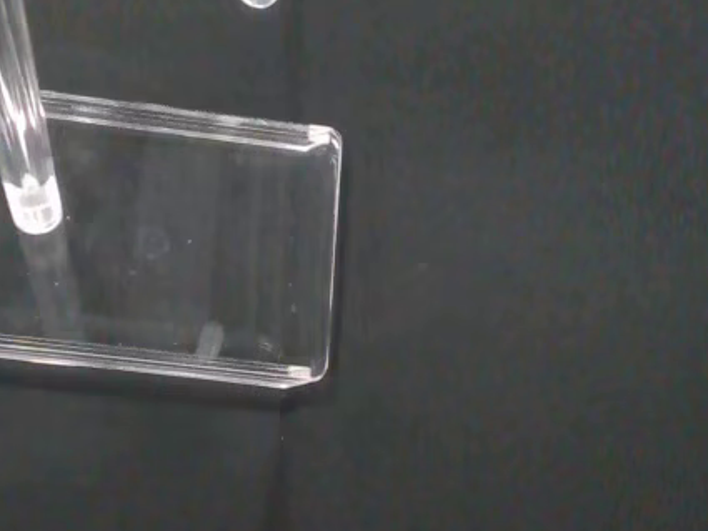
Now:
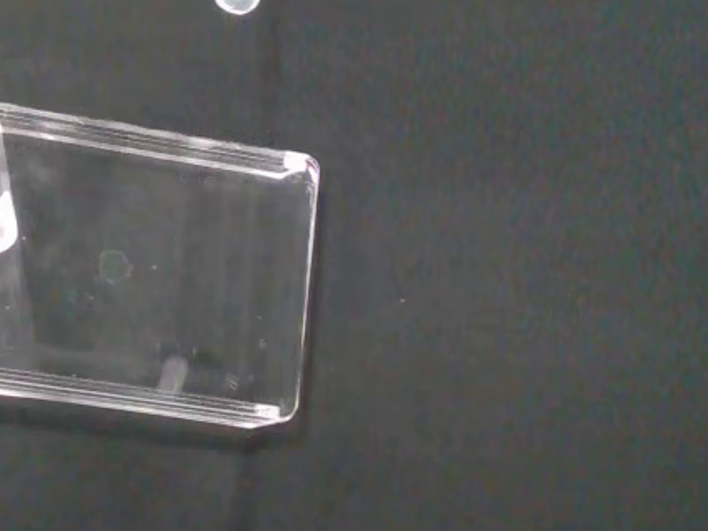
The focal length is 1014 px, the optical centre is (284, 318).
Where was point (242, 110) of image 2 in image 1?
[267, 87]
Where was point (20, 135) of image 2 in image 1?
[62, 120]
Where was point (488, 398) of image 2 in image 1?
[508, 354]
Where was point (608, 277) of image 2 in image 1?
[622, 234]
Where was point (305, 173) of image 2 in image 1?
[329, 145]
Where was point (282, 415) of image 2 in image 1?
[313, 375]
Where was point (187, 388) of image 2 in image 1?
[224, 353]
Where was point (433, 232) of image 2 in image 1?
[453, 197]
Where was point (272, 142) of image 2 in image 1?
[297, 117]
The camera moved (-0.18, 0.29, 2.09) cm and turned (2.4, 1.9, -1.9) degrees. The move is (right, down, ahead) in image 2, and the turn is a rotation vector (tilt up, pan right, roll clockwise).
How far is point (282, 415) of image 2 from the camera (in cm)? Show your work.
Same point in image 1: (313, 375)
Lens distortion: small
Corrected for the turn = (313, 375) rotated by (-2.4, -1.9, 1.9) degrees = (277, 418)
Disparity in x = 277 − 282 = -5 px, too small to triangulate
Depth by eye ≈ 30.9 cm
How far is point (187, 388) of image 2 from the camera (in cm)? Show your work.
Same point in image 1: (224, 353)
Lens distortion: small
Corrected for the turn = (224, 353) rotated by (-2.4, -1.9, 1.9) degrees = (188, 393)
Disparity in y = 393 − 388 = 5 px, too small to triangulate
Depth by eye ≈ 30.7 cm
